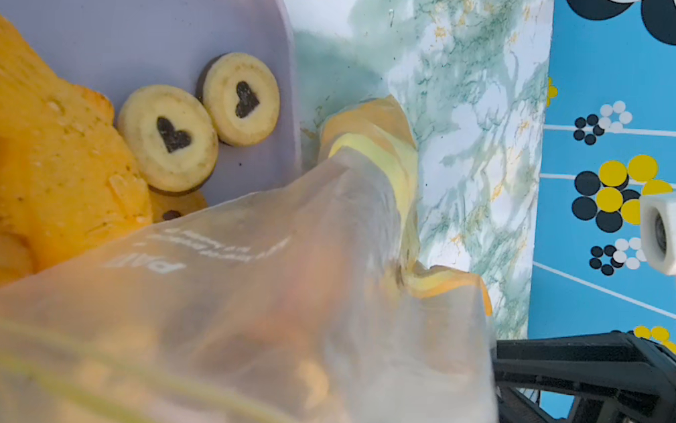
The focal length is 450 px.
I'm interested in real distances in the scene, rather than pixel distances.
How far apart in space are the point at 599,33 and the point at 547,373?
405 millimetres

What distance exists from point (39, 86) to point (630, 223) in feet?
1.843

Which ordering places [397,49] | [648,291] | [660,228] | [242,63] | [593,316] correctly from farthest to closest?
[593,316], [648,291], [397,49], [660,228], [242,63]

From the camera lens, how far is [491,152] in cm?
37.3

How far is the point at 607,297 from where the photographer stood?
0.537m

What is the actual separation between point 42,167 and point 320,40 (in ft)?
0.428

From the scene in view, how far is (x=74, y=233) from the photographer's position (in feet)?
0.366

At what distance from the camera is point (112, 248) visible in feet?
0.382

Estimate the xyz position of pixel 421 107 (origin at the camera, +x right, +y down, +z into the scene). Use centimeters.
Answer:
(5.3, -6.0, 27.7)

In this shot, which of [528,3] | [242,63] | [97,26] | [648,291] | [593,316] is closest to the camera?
[97,26]

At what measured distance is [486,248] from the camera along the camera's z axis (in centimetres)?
40.0

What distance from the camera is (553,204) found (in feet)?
1.795

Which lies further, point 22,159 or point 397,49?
point 397,49

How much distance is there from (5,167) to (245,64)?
0.267ft

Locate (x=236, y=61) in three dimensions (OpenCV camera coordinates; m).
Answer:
(-0.034, -0.049, 0.160)

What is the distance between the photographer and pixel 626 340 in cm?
21.3

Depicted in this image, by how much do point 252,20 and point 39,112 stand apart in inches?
3.43

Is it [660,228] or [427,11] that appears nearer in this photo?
[660,228]

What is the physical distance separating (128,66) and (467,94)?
0.795ft

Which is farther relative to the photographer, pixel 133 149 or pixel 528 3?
pixel 528 3

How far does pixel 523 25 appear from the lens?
14.95 inches

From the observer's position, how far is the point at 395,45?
9.75 inches

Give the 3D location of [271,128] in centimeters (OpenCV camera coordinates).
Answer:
(-2.4, -3.0, 17.5)
